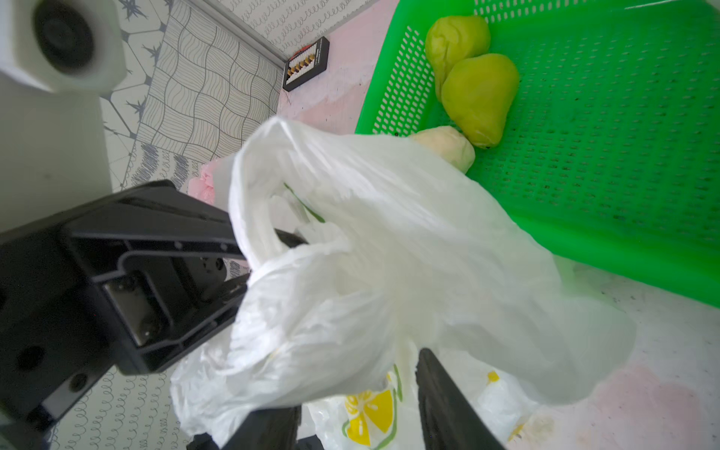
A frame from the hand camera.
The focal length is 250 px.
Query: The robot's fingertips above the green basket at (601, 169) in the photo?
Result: no
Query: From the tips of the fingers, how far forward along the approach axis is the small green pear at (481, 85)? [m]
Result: around 0.220 m
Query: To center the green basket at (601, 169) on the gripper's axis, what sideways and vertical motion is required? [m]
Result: 0.222 m right and 0.024 m up
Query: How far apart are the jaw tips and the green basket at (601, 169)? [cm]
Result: around 27.7 cm
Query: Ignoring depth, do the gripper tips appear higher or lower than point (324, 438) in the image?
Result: higher
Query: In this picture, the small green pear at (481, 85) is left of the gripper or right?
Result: right
